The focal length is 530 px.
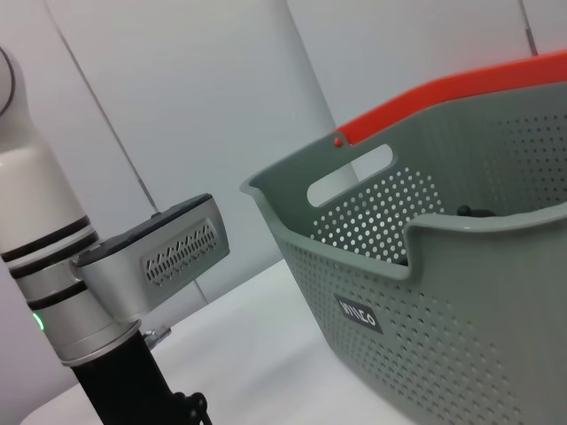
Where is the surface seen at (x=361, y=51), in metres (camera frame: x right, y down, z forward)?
(0.091, -0.206, 0.682)

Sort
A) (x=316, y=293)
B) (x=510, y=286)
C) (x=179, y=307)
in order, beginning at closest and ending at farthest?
(x=510, y=286), (x=316, y=293), (x=179, y=307)

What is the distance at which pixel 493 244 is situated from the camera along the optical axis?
223mm

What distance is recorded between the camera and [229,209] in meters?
0.82

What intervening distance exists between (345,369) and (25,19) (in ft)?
1.89

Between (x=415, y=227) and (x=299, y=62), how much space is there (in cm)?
60.6

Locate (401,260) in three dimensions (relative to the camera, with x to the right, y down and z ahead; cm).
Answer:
(12.5, 5.1, 59.5)

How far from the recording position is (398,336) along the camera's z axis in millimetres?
342

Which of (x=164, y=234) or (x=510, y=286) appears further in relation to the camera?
(x=164, y=234)

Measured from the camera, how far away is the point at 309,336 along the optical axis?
593mm

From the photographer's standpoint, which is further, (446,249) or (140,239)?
(140,239)

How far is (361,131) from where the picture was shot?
57.0cm

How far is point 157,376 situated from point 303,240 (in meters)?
0.15

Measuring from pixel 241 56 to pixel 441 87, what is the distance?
1.070 feet

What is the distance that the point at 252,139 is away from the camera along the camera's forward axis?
81.0 centimetres

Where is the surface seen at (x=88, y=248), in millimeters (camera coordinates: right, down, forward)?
(-138, 23, 371)

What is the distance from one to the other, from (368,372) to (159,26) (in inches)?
21.42

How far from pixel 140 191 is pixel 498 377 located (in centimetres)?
60.4

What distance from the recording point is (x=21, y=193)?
348 mm

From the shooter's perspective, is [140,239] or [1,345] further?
[1,345]

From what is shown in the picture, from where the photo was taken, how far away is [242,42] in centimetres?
77.4

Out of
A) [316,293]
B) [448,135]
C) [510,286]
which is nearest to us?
[510,286]

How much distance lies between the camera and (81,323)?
357 millimetres
